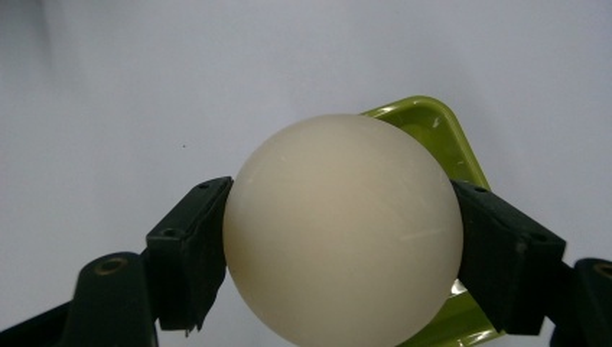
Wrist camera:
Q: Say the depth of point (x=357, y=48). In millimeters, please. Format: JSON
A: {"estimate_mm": 227}
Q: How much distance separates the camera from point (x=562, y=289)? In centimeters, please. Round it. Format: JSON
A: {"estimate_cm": 6}
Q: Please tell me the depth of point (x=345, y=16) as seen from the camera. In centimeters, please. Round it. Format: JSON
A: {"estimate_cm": 23}
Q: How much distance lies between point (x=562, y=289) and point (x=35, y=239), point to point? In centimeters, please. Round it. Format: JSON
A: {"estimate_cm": 27}
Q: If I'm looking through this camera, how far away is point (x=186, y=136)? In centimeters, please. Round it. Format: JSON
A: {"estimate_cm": 22}
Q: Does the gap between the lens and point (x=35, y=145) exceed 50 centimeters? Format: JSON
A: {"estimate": false}
